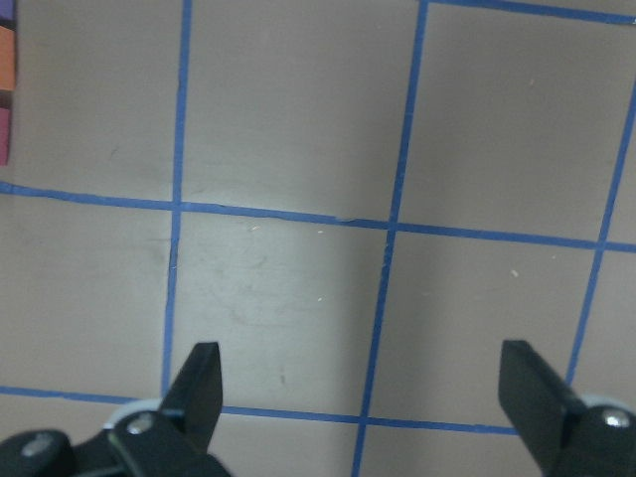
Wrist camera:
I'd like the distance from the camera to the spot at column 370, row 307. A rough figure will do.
Approximately 53 centimeters
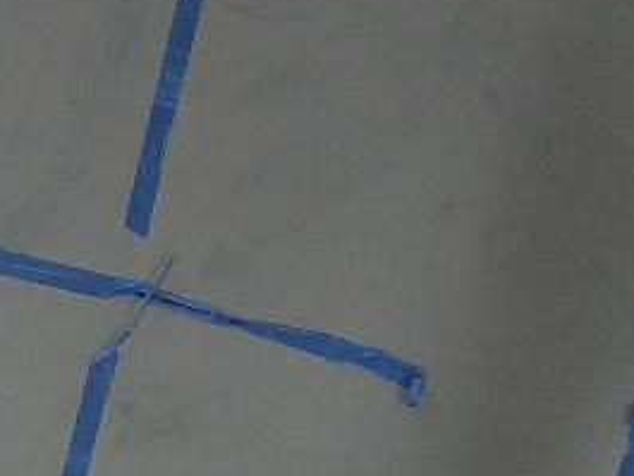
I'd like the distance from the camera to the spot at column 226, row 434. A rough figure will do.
Approximately 46 centimeters
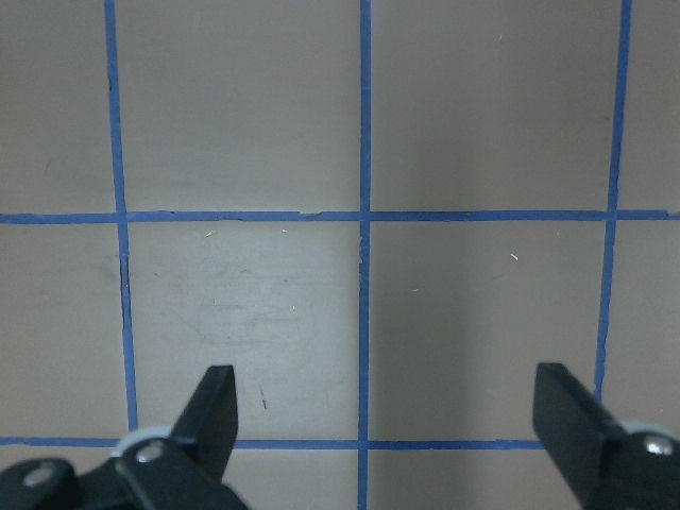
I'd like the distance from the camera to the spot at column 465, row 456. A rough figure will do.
Approximately 50 centimeters
